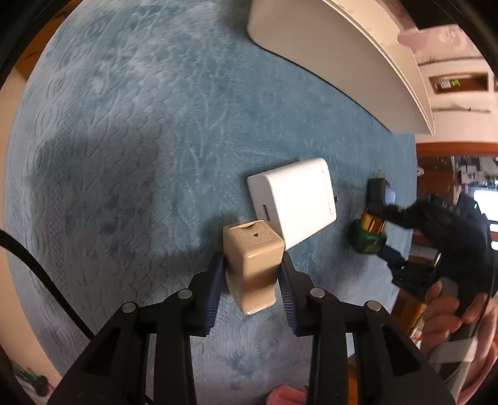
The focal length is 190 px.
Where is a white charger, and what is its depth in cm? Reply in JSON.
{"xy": [293, 197], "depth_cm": 11.8}
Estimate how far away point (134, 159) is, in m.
0.097
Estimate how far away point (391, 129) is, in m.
0.226
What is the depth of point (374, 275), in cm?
24.9
